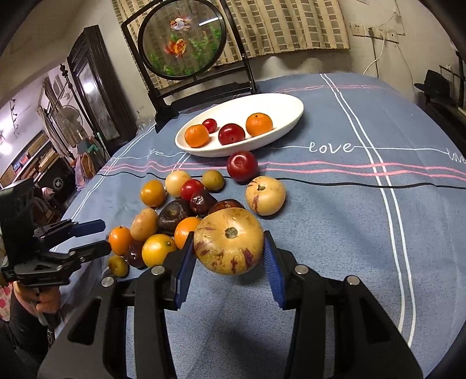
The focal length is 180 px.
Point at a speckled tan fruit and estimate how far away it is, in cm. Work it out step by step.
Position in the image: (229, 240)
Endpoints: (194, 241), (263, 241)
Apparent size = 263 - 194 = 69 px
True size ≈ 4.3 cm
Distance = focal length * true size / apparent size = 180 * 4.3 / 69 = 11.2 cm
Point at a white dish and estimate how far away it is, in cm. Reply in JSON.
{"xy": [280, 113], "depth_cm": 32.3}
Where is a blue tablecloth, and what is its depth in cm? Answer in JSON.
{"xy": [379, 233], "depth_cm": 11.4}
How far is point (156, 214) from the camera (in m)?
0.20
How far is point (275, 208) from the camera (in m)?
0.17
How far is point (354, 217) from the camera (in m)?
0.14
